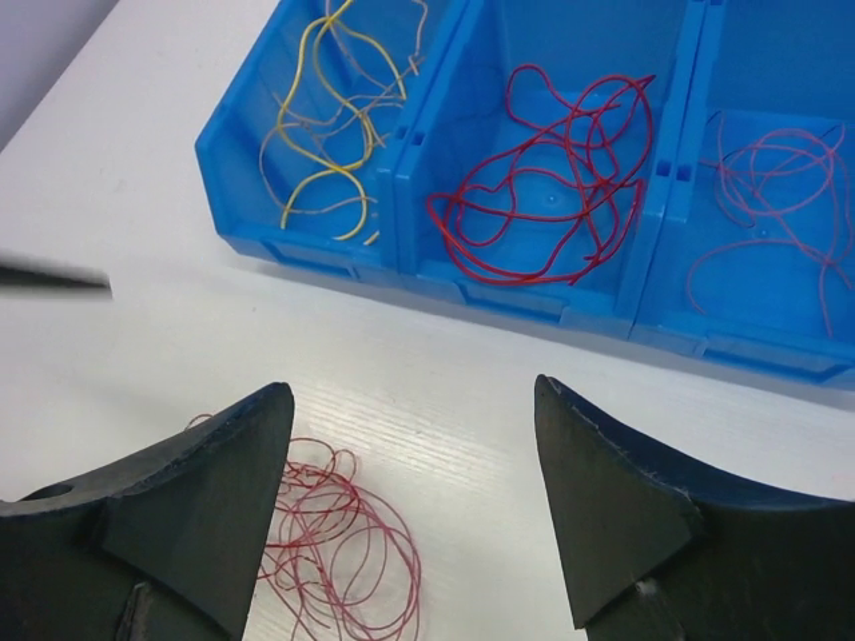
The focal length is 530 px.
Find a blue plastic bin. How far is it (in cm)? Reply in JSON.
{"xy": [583, 40], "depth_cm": 40.0}
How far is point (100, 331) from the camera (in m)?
0.449
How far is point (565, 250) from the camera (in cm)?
38.7
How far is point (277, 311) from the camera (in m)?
0.424
